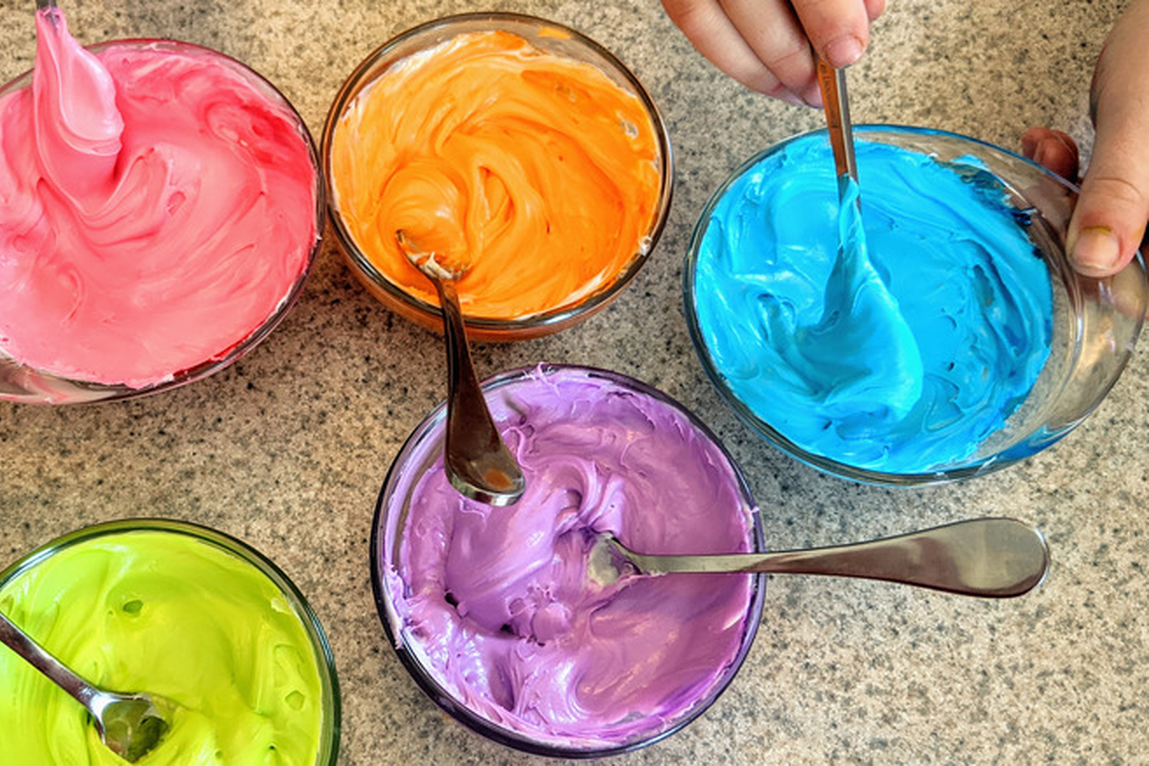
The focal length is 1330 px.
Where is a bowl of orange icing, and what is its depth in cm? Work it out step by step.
Location: (495, 174)
Edges: (327, 128), (667, 212)
Size in the image = √((667 − 327)² + (212 − 128)²) = 350 px
True size ≈ 12.0 cm
Distance from the camera = focal length × true size ÷ size in the image = 1330 × 12.0 ÷ 350 = 45.6 cm
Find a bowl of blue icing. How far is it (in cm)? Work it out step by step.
Location: (905, 305)
Edges: (688, 270), (1132, 347)
Size in the image = √((1132 − 688)² + (347 − 270)²) = 451 px
True size ≈ 15.4 cm
Distance from the camera = focal length × true size ÷ size in the image = 1330 × 15.4 ÷ 451 = 45.4 cm
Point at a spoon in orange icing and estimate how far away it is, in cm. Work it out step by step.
Location: (466, 397)
Edges: (403, 229), (494, 502)
Size in the image = √((494 − 403)² + (502 − 229)²) = 288 px
True size ≈ 8.4 cm
Distance from the camera = focal length × true size ÷ size in the image = 1330 × 8.4 ÷ 288 = 38.8 cm
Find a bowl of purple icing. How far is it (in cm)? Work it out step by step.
Location: (539, 581)
Edges: (452, 714), (693, 417)
Size in the image = √((693 − 452)² + (714 − 417)²) = 382 px
True size ≈ 12.4 cm
Distance from the camera = focal length × true size ÷ size in the image = 1330 × 12.4 ÷ 382 = 43.2 cm
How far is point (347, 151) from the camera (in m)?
0.452
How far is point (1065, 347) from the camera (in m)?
0.452
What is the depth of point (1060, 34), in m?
0.496
